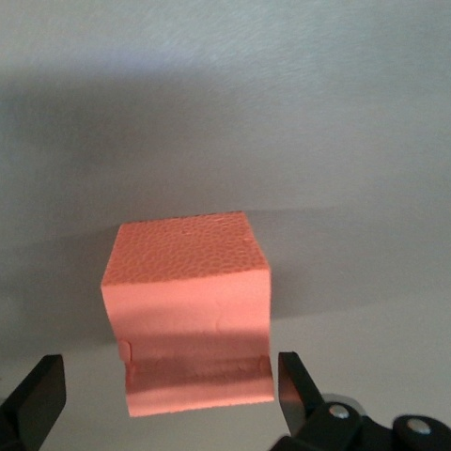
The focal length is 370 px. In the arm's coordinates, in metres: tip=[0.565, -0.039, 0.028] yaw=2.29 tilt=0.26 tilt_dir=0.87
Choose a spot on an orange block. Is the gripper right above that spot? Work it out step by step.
Orange block: pixel (189, 310)
Where the gripper would land: (171, 359)
Error right in the image ≈ 0.007 m
Error up in the image ≈ 0.037 m
Image right, in the arm's axes = (cos(yaw), sin(yaw)) = (cos(2.29), sin(2.29)) = (-0.659, 0.752)
Image up, in the arm's axes = (-sin(yaw), cos(yaw)) = (-0.752, -0.659)
Move = error right × image right + error up × image up = 0.007 × (-0.659, 0.752) + 0.037 × (-0.752, -0.659) = (-0.032, -0.019) m
New position = tip + move = (0.565, -0.039) + (-0.032, -0.019) = (0.533, -0.058) m
Length of the move = √((-0.032)² + (-0.019)²) = 0.037 m
Lined up (within 0.02 m)? 0.037 ≥ 0.02, so no
